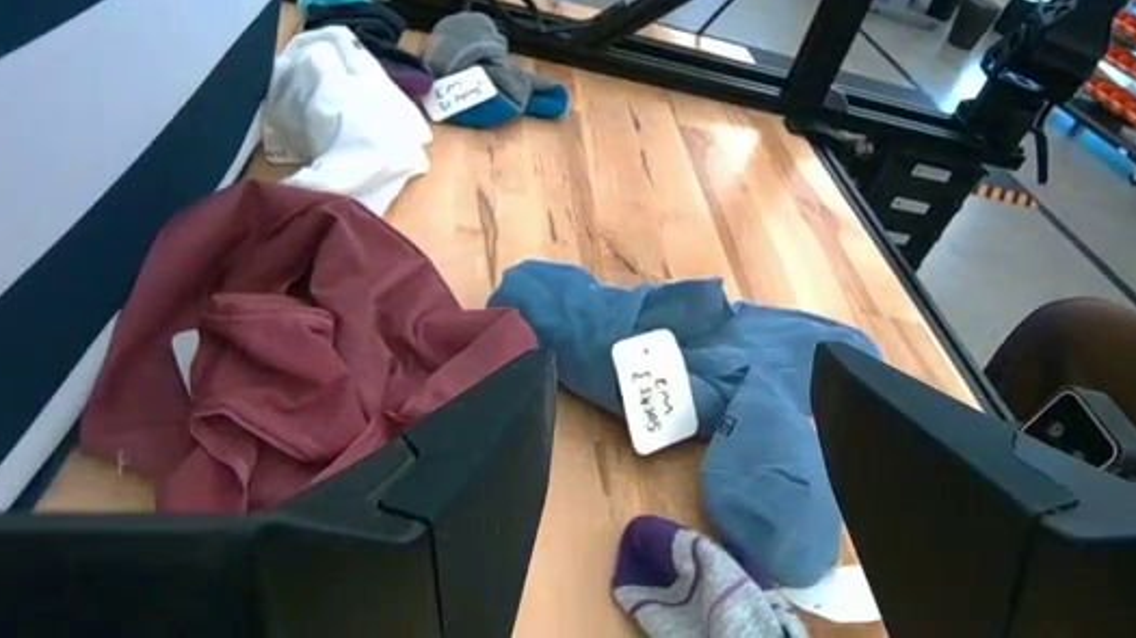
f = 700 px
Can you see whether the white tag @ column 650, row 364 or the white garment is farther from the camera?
the white garment

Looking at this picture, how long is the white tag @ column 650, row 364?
~5.1 cm

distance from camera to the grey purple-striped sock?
~24.2 cm

